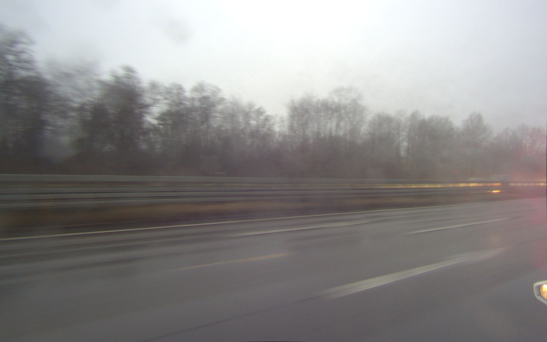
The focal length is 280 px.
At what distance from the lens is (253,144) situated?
145ft

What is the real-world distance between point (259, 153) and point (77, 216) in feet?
103

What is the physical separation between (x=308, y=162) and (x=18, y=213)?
34.3 meters

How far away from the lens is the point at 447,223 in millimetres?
8623

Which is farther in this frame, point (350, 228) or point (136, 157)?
point (136, 157)

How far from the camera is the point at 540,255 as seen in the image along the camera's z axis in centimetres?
540

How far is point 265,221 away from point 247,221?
0.71 metres

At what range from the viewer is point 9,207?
7.36 m

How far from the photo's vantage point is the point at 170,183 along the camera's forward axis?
9129mm

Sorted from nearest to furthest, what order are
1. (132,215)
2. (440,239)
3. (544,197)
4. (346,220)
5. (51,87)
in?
(51,87), (440,239), (132,215), (346,220), (544,197)

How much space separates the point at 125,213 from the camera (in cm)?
795

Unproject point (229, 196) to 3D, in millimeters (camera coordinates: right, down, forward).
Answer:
(-1640, 812, 10040)

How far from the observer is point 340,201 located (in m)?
12.1

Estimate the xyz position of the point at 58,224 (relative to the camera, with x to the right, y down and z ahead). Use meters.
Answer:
(-5.66, 1.29, 7.30)

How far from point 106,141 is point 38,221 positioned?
28.9 m

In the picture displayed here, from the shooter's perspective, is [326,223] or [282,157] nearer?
[326,223]

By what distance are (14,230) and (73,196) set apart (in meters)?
1.47

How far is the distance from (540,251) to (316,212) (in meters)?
6.31

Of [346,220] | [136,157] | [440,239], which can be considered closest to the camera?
[440,239]

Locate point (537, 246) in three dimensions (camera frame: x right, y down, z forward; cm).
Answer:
(554, 148, 594)

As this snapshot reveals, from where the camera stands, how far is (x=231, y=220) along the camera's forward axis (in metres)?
8.81

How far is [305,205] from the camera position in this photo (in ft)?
36.3

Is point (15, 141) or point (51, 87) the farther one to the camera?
point (15, 141)
